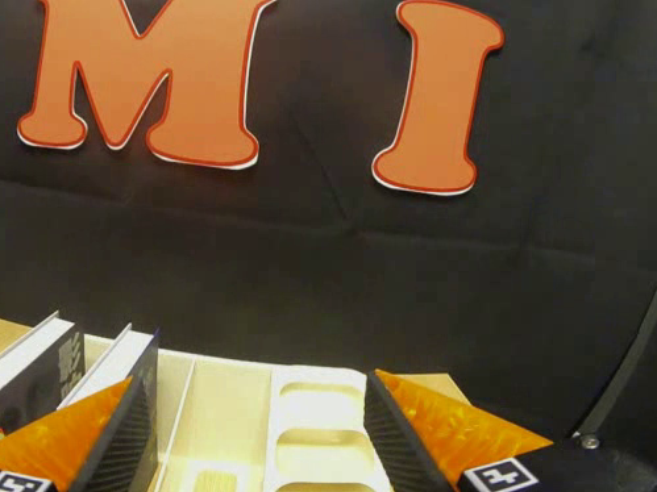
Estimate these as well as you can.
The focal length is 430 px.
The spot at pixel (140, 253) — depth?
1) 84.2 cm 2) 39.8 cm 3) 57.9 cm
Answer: 3
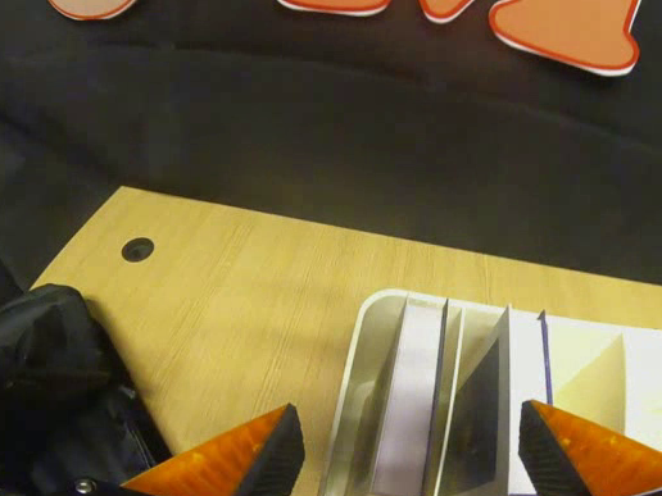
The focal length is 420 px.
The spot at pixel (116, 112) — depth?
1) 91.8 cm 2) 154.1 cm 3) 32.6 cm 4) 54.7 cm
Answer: 4
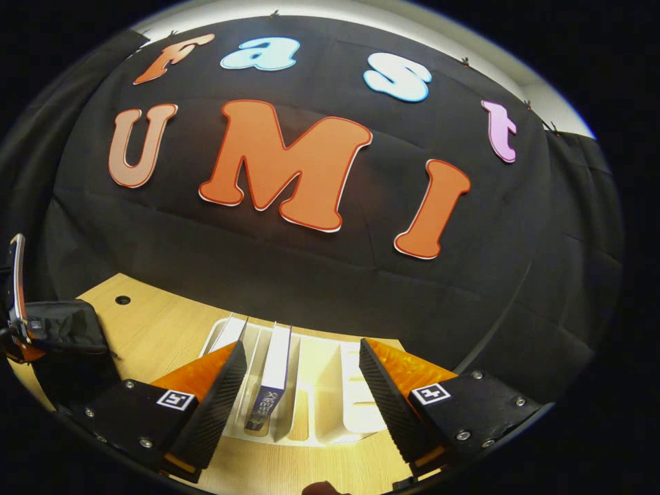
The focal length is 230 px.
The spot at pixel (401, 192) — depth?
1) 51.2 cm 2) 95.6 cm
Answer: 1
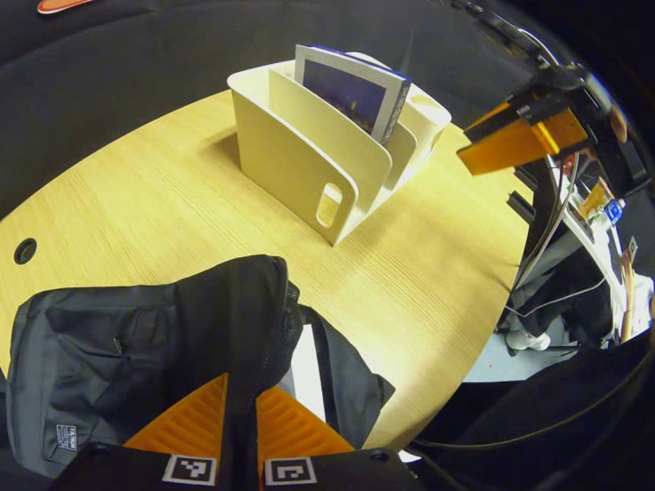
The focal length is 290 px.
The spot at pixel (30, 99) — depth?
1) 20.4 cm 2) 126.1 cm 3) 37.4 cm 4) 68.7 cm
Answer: 1
